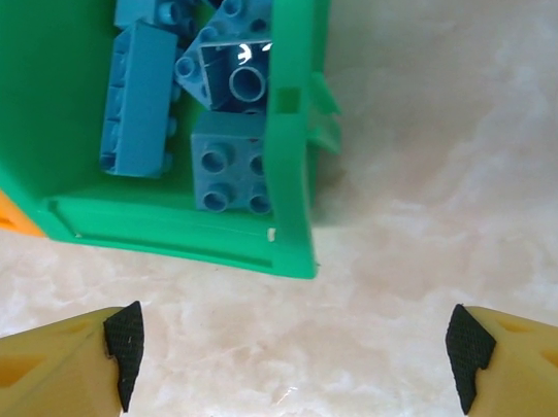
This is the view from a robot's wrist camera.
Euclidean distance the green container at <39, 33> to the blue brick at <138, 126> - 5cm
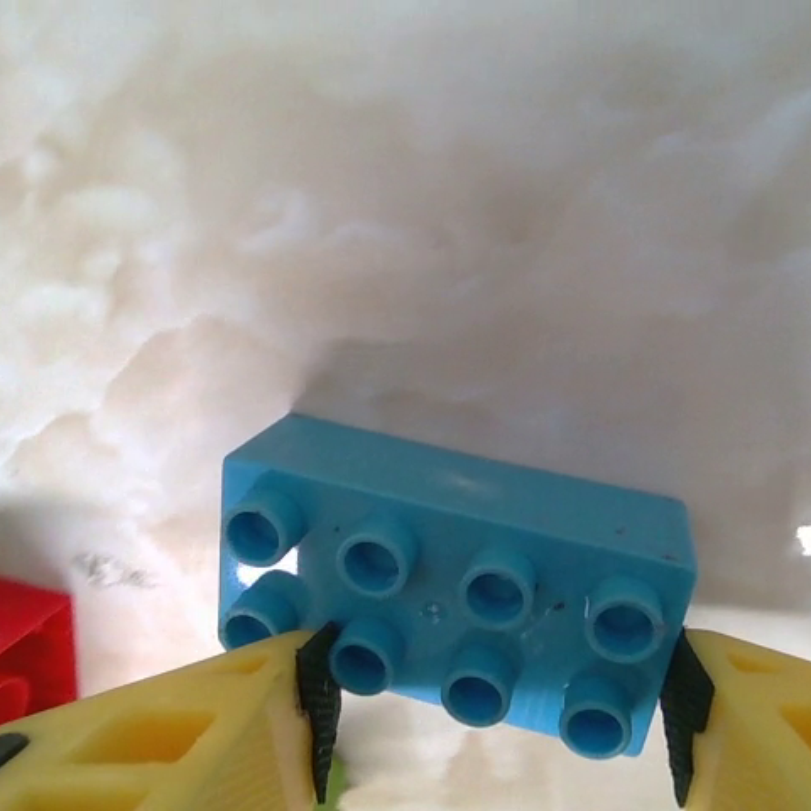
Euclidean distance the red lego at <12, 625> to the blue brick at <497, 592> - 9cm
